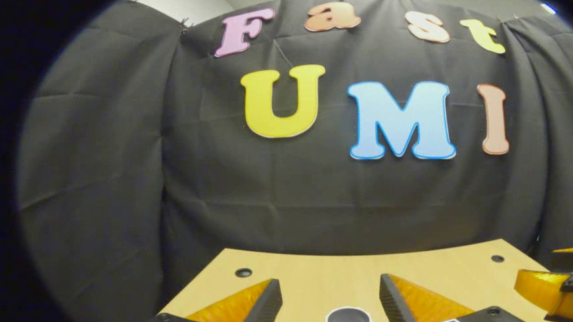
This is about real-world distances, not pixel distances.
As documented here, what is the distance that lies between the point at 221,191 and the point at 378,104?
742mm

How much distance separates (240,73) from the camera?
0.906 m

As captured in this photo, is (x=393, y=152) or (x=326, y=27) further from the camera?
(x=326, y=27)

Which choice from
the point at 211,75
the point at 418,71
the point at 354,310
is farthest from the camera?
the point at 211,75

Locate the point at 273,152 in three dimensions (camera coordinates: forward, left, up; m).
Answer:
(0.810, 0.051, 0.038)

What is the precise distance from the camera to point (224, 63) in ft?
3.114

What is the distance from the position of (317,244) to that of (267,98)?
2.270ft

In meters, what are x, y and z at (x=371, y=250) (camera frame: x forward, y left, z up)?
(0.656, -0.307, -0.375)

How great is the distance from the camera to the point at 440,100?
598 mm

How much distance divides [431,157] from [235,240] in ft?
2.876

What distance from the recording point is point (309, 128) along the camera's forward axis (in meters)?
0.779

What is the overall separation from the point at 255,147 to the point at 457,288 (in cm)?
89.6

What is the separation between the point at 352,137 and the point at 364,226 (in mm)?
376

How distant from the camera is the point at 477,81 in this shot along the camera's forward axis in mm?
537

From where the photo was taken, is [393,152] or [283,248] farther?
[283,248]

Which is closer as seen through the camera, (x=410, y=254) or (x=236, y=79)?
(x=410, y=254)

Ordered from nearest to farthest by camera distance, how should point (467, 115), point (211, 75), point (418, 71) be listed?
point (467, 115), point (418, 71), point (211, 75)

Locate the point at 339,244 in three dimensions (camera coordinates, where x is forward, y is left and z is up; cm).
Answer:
(69.6, -19.0, -35.5)

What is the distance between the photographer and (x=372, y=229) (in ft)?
2.187

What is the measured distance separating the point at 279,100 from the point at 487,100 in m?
0.880

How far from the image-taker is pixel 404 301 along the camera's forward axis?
0.077 meters

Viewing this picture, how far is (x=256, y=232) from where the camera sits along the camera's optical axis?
2.632ft

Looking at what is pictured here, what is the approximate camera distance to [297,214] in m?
0.757
